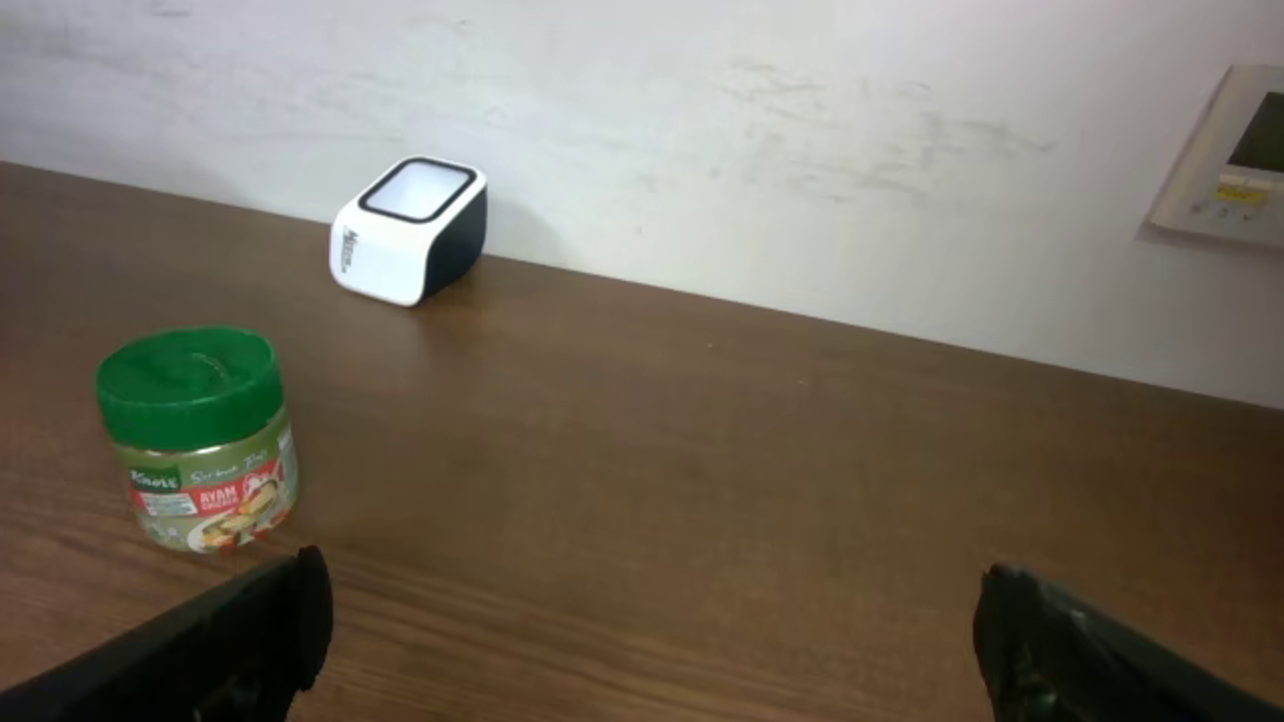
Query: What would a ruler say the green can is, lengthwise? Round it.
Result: 10 centimetres
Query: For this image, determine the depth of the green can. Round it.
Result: 27 centimetres
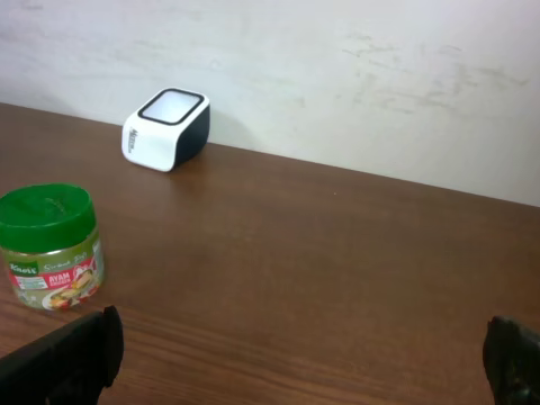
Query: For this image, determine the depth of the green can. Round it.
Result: 27 centimetres
